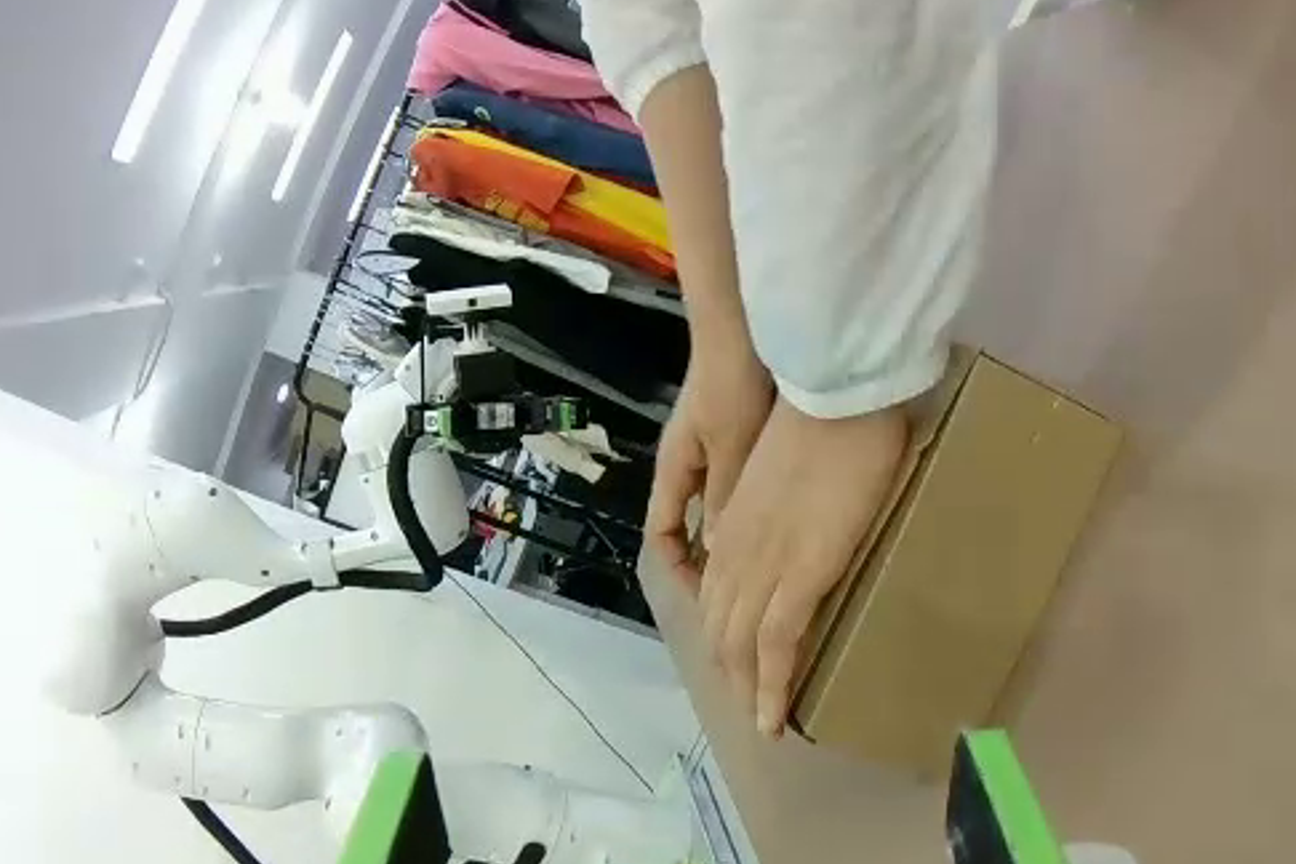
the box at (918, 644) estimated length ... 178 mm
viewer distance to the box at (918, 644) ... 405 mm
